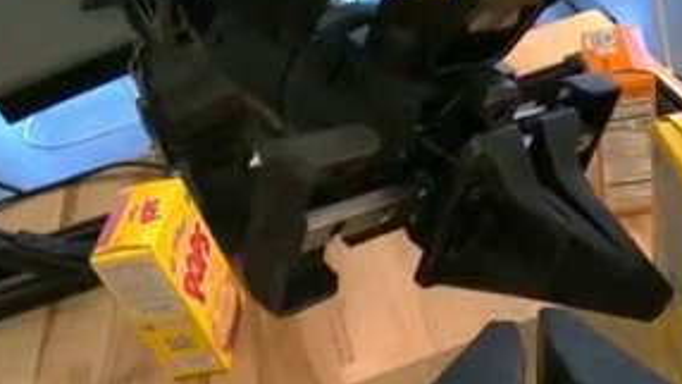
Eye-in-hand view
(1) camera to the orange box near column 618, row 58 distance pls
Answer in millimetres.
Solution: It's 537 mm away.
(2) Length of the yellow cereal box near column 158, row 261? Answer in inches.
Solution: I make the yellow cereal box near column 158, row 261 about 5.4 in.
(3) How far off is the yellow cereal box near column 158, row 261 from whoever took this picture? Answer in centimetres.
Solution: About 47.5 cm from the camera.
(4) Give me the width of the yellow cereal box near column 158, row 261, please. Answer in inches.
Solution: Maybe 3.0 in.
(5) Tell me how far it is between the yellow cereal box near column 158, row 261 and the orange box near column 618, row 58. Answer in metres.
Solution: 0.331 m or so.
